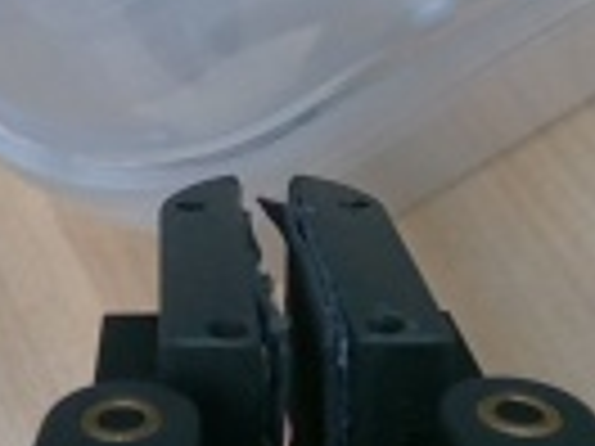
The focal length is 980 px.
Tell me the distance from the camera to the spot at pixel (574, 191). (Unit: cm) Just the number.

22.3

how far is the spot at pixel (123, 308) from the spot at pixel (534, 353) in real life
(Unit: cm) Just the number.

9.0

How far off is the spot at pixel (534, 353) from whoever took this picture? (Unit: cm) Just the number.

21.6

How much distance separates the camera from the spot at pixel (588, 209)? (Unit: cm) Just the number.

22.2

